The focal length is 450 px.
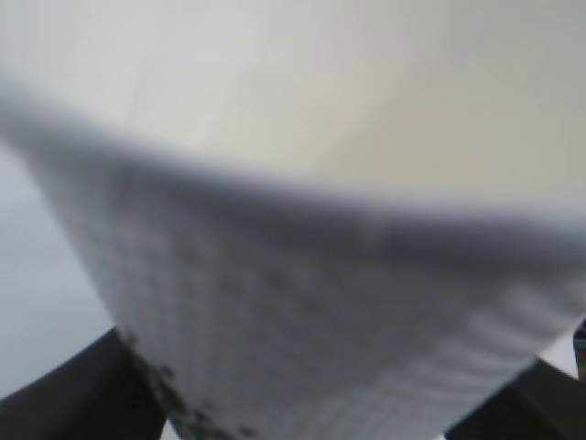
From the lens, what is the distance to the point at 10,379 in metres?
0.24

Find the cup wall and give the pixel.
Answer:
(302, 303)

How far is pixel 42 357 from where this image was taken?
254mm

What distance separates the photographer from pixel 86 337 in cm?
27.0
